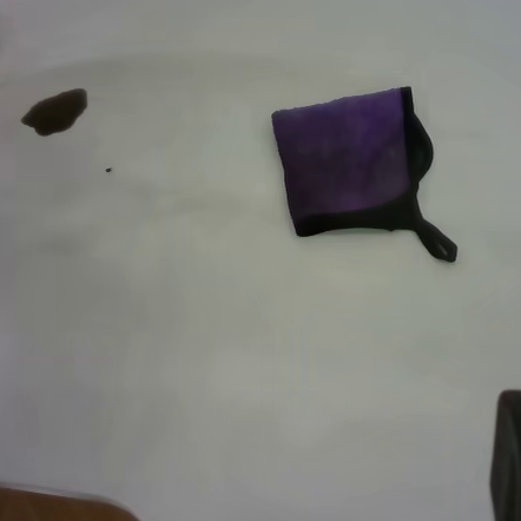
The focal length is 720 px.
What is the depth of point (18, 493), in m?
0.453
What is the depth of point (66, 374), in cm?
48.9
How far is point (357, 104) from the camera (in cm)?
58.5
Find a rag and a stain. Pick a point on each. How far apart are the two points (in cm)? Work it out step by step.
Rag: at (347, 162), depth: about 56.5 cm
Stain: at (53, 110), depth: about 59.9 cm
Gap in the image plane: about 24.6 cm
Depth gap = 59.9 - 56.5 = 3.4 cm
Straight-line distance = sqrt(gap in the image plane^2 + depth gap^2) = sqrt(24.6^2 + 3.4^2) = 24.8 cm
